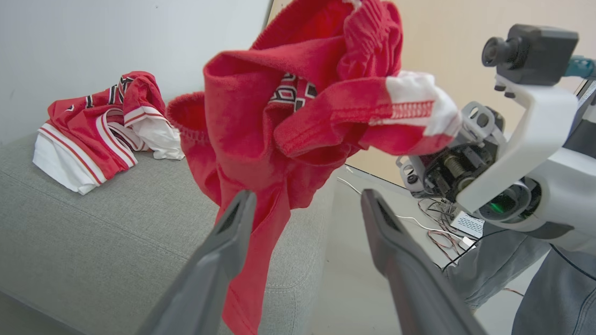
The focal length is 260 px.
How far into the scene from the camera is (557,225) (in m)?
0.207

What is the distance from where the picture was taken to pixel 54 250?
1.105 ft

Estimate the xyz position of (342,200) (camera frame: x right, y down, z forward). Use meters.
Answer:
(0.222, 0.166, 1.283)

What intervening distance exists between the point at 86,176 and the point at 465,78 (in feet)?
5.406

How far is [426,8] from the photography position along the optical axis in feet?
4.285

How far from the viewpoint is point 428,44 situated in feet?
4.475

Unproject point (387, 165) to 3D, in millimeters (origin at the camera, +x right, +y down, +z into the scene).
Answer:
(557, -11, 1622)

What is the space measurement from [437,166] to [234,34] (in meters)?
1.217

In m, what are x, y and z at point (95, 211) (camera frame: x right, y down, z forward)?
(-0.274, 0.059, 0.347)

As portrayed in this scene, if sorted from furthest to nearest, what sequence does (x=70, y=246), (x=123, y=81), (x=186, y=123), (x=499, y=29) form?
(x=499, y=29), (x=123, y=81), (x=70, y=246), (x=186, y=123)

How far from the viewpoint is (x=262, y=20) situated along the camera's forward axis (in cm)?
139.6

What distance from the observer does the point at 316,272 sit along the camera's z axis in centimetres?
40.5

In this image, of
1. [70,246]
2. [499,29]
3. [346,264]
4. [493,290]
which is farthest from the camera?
[499,29]

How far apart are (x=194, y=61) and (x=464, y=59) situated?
132.1 cm

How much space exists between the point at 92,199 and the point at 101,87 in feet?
1.456

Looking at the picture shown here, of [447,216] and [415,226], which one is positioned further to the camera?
[447,216]

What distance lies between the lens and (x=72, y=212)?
341 mm

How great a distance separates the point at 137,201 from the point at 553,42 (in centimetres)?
45.8

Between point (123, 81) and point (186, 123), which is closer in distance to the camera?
point (186, 123)

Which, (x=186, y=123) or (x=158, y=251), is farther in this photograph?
(x=158, y=251)

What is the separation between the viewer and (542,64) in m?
0.156

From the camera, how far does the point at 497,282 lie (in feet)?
2.250

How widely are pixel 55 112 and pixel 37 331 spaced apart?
0.417 metres
